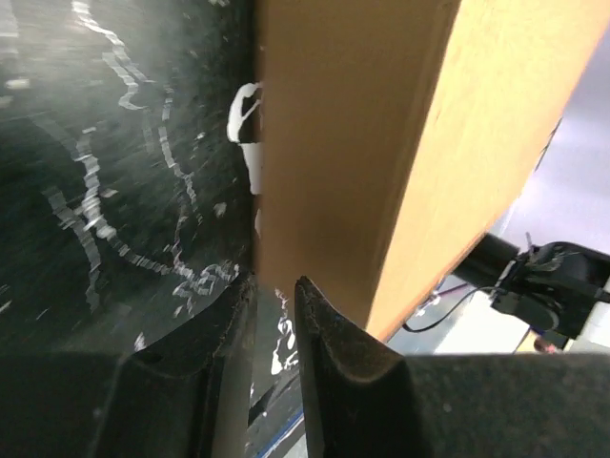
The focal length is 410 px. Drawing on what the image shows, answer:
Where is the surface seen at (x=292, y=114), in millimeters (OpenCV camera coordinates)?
(-4, -37, 134)

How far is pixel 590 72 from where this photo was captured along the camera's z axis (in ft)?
1.821

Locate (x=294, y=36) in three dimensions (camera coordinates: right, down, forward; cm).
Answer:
(-0.3, -5.5, 11.9)

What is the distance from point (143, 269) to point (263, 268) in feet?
0.207

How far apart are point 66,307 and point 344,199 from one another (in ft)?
0.304

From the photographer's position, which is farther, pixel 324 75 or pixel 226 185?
pixel 226 185

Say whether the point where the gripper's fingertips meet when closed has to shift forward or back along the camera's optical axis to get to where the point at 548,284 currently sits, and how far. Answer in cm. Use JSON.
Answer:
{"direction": "forward", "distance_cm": 25.3}

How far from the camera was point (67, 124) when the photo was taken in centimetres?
9.5

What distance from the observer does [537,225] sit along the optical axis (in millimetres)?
729

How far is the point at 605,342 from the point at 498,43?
38.0 cm

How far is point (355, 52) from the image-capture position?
109mm

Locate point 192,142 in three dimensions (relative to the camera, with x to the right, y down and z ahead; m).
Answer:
(-0.035, -0.027, 0.127)

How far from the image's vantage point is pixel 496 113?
158 mm

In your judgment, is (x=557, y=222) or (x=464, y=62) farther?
(x=557, y=222)

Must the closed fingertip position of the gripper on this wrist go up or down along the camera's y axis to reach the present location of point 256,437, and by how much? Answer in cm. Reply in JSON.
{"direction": "down", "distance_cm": 14.3}

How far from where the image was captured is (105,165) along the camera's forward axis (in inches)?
4.25

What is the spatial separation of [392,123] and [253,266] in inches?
3.99

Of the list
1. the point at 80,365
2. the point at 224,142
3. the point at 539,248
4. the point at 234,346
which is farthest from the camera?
the point at 539,248

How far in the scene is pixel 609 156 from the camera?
0.600 metres

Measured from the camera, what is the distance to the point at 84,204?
4.27 inches

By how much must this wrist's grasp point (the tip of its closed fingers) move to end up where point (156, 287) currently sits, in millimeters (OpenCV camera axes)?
(-42, 2, -3)

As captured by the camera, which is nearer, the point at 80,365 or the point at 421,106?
the point at 80,365

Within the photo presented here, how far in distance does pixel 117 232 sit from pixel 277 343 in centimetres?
15.6

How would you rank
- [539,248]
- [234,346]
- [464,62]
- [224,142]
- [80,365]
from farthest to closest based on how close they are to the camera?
[539,248], [224,142], [464,62], [234,346], [80,365]

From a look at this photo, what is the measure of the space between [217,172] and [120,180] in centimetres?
3.7

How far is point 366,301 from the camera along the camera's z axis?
15.0 centimetres

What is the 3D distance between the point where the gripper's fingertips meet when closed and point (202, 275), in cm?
3.3
